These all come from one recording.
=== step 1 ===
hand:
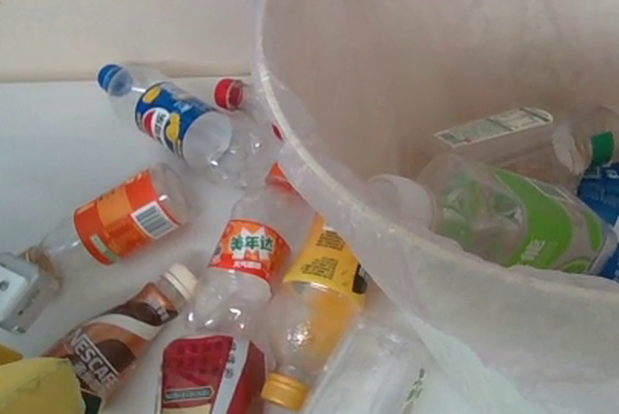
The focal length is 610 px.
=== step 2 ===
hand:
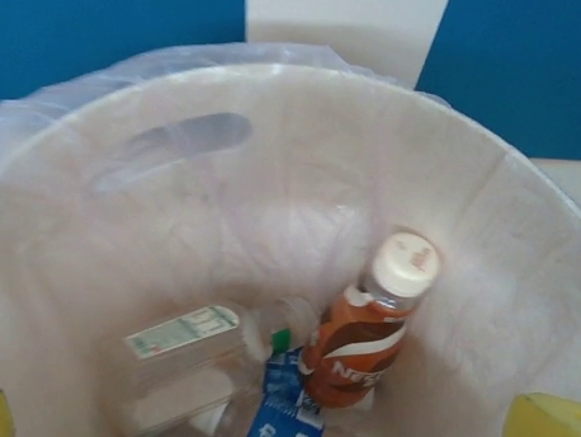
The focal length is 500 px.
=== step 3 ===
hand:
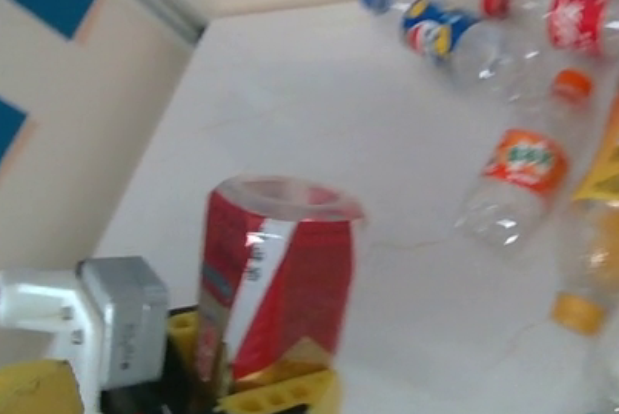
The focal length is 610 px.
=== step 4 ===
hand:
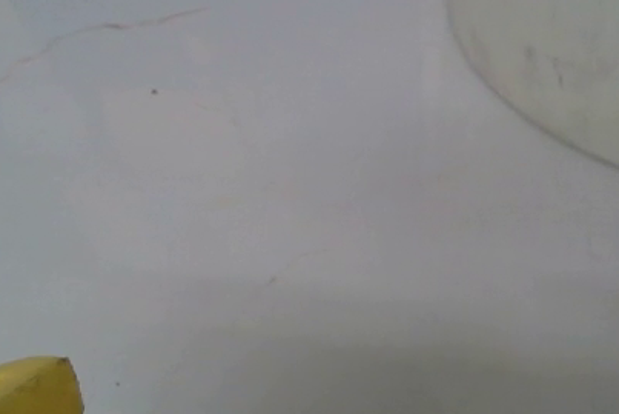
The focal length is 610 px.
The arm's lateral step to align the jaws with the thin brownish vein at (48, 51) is 14.5 centimetres left.
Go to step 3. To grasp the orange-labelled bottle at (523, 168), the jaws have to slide right.
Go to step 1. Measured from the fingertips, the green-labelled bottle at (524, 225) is 19.9 centimetres away.
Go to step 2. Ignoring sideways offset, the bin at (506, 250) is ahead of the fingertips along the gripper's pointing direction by 13.3 centimetres.
